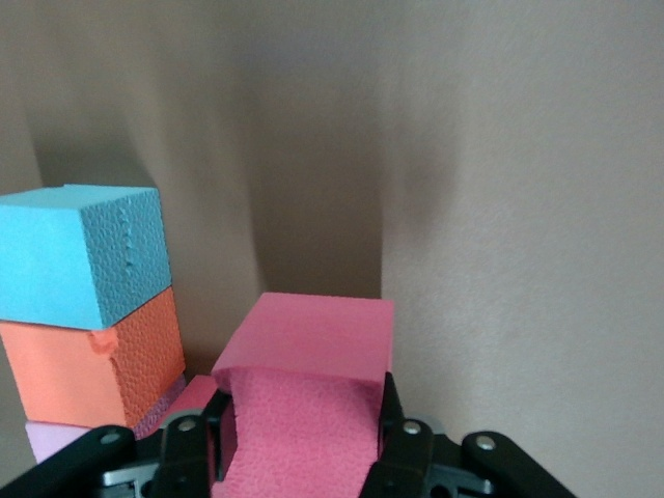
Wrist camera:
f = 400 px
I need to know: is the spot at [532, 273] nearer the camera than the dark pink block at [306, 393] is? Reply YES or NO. NO
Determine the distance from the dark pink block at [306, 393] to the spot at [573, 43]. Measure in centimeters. approximately 17.6 centimeters
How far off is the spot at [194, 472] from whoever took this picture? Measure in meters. approximately 0.088 meters
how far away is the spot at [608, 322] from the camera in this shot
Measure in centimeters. approximately 19.9 centimeters
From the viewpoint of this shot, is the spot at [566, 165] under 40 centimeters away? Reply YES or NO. YES
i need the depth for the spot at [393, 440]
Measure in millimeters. approximately 110 millimeters
